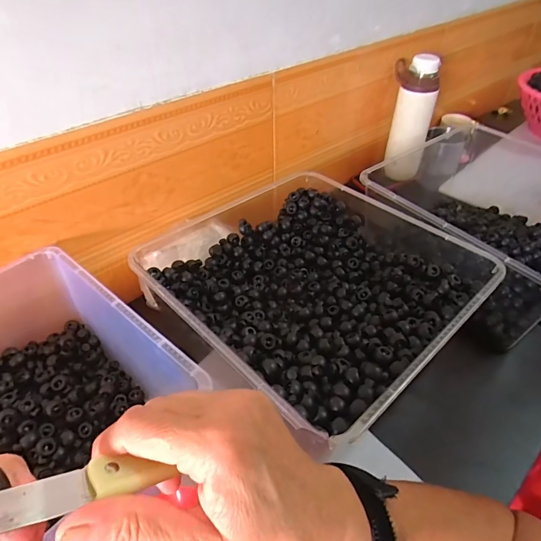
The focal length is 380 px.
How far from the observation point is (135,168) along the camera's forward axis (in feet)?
1.57

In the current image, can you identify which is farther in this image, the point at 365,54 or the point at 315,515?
the point at 365,54

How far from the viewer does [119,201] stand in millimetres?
485

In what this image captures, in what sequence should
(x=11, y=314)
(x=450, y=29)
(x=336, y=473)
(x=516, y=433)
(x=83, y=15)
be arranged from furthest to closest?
(x=450, y=29)
(x=11, y=314)
(x=516, y=433)
(x=83, y=15)
(x=336, y=473)

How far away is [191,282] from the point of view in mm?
454

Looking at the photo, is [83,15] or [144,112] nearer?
[83,15]

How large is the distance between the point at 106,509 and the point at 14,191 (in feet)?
1.19

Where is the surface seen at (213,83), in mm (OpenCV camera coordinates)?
(-73, -240, 493)

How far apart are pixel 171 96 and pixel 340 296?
0.31 meters

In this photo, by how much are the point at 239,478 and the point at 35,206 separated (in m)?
0.39

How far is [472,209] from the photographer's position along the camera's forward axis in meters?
0.69

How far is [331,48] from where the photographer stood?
591mm

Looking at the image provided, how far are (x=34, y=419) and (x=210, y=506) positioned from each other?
30.4cm

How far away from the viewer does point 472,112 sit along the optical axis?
971mm

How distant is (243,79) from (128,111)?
0.17 meters

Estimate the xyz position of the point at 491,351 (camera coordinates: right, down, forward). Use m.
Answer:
(0.283, 0.104, 0.494)

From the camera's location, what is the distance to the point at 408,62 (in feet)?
2.19

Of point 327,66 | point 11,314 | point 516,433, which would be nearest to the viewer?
point 516,433

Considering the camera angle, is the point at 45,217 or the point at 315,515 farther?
the point at 45,217

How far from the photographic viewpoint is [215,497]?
0.17 metres

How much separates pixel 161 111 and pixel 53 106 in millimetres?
117

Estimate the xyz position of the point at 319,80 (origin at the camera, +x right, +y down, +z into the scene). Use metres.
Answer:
(0.078, -0.298, 0.605)

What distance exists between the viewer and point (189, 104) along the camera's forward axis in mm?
484
